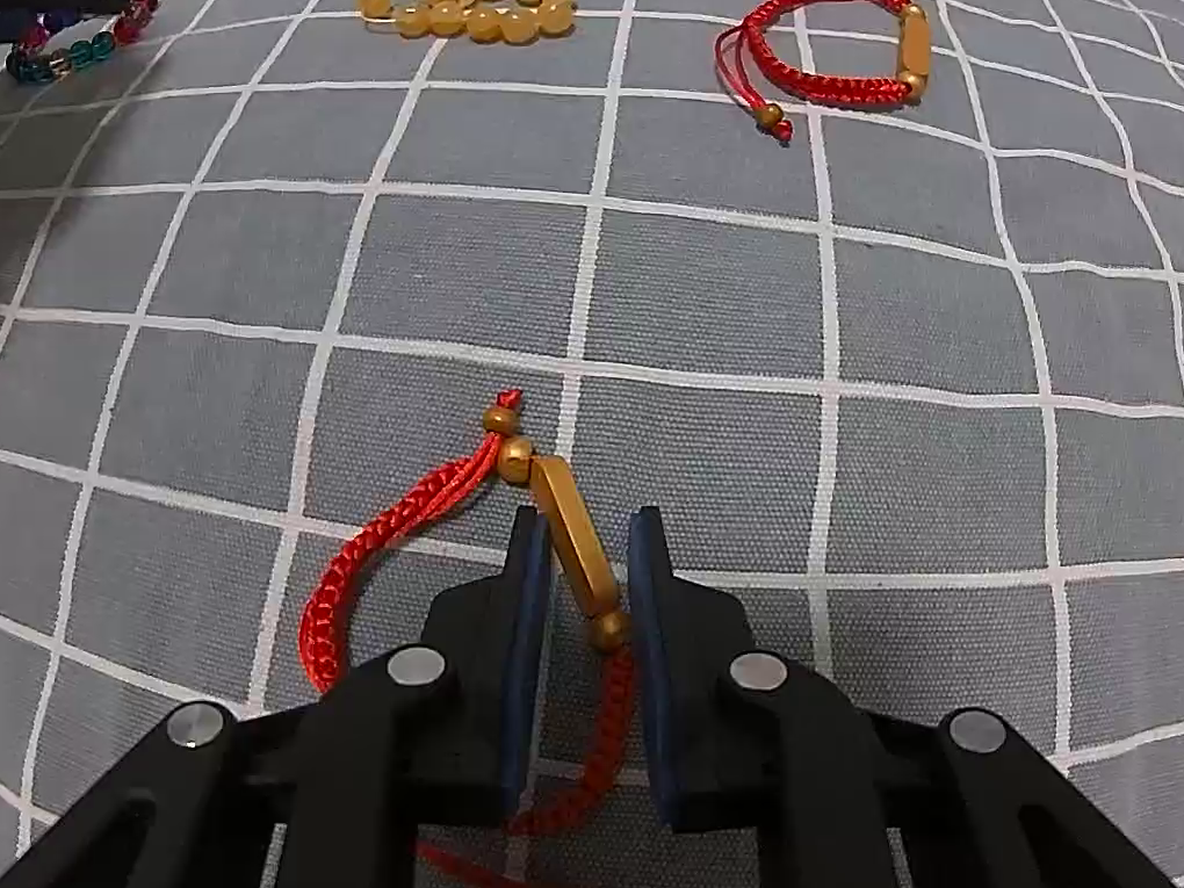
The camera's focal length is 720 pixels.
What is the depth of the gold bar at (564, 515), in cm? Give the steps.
True size ≈ 2.9 cm
Endpoints: (540, 454), (605, 614)
Size in pixels = √((605 − 540)² + (614 − 454)²) = 173 px
Distance from the camera = focal length × true size / size in pixels = 720 × 2.9 / 173 = 12.1 cm
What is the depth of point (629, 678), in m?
0.107
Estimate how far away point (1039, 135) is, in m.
0.164
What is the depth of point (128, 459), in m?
0.124
